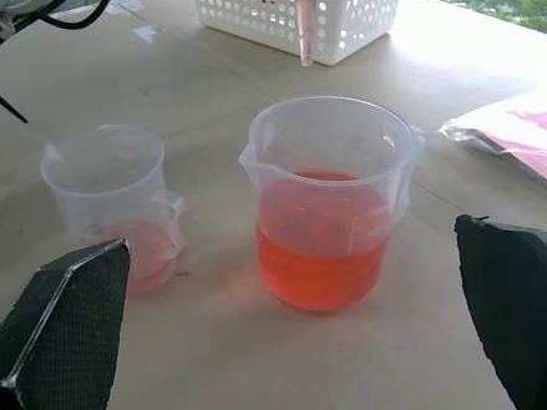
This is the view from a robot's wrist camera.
Question: Give the depth of the spot at pixel column 411, row 90 relative to the camera.
Answer: 0.547 m.

Question: Kindly provide the distance between the spot at pixel column 469, row 247 and the spot at pixel column 414, row 313.
Answer: 0.229 m.

Question: How far is the spot at pixel column 97, row 224 from where the picture was taken?
Answer: 0.289 m.

Question: Which one is less deep in the scene, the spot at pixel column 29, row 373 or the spot at pixel column 469, row 247?
Answer: The spot at pixel column 29, row 373.

Question: Estimate how far from the lens the spot at pixel column 232, row 65 is.
Answer: 0.584 m.

Question: Say how far the spot at pixel column 209, row 6 is from the spot at pixel column 411, row 90.
Answer: 0.297 m.

